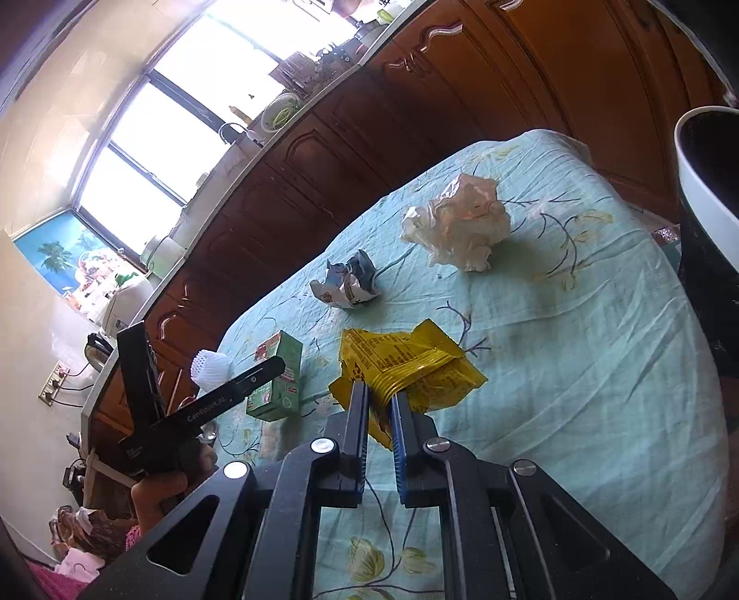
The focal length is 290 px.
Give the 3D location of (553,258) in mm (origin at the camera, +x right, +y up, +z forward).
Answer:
(113, 37, 153)

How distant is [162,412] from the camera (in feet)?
0.546

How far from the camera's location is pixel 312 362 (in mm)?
292

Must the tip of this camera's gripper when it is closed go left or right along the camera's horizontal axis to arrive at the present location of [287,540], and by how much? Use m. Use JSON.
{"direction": "left", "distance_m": 0.019}

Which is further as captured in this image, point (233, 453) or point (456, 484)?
point (233, 453)

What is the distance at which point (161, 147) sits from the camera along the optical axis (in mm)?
1419

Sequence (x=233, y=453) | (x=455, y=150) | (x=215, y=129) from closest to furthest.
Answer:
(x=233, y=453) → (x=455, y=150) → (x=215, y=129)

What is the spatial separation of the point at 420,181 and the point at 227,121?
72.33 inches

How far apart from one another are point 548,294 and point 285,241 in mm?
1499

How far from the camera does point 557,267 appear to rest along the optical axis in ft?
0.486

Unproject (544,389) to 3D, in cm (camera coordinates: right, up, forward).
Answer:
(8.4, -3.6, 12.0)

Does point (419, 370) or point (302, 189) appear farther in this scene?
point (302, 189)

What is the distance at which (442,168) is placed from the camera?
472mm

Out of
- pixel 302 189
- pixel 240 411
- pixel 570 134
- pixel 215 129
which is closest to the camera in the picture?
pixel 240 411

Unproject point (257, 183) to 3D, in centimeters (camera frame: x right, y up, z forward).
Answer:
(-60.8, 68.5, 125.4)

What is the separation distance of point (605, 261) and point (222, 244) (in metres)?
1.625

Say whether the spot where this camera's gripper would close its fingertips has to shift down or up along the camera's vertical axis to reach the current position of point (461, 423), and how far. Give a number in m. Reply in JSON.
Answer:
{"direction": "down", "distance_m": 0.022}

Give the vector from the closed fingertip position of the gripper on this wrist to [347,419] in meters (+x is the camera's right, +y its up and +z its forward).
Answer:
(-0.011, 0.001, -0.036)

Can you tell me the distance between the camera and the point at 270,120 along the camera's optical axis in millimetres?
1408

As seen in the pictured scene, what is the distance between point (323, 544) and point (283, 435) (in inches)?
5.03

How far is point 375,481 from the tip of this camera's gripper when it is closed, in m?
0.072

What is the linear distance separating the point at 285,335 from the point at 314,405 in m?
0.078

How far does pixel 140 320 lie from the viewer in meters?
0.830

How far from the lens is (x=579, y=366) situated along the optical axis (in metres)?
0.112

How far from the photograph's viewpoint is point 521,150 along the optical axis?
0.731 ft

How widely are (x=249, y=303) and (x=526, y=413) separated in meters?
1.695

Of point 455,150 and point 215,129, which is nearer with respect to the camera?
point 455,150
